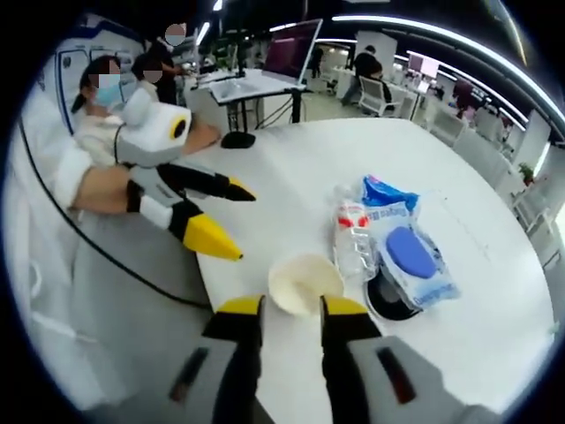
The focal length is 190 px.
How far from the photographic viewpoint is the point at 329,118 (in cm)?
268.4

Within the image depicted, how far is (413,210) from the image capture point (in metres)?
0.329

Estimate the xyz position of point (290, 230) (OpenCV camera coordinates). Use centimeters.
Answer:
(-0.1, 2.7, 30.6)

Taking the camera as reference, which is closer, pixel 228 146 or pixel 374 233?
pixel 374 233

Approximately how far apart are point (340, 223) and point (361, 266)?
0.229 feet

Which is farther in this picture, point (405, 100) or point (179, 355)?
point (405, 100)

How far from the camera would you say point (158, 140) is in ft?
0.430

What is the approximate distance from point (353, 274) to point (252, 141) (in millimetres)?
418

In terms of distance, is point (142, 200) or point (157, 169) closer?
point (142, 200)

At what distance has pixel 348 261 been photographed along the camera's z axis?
0.248 meters

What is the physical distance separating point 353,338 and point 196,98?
1.900m

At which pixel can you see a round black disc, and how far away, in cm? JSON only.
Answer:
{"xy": [381, 303], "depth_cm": 22.0}

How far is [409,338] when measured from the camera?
0.600ft

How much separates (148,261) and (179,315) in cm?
12.0

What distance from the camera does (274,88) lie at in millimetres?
445

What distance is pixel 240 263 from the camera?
0.858ft

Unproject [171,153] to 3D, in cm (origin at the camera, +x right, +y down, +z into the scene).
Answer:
(-13.2, -6.8, 16.6)

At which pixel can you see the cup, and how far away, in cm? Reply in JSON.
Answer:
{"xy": [305, 284], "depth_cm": 19.3}

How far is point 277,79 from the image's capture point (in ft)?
1.730
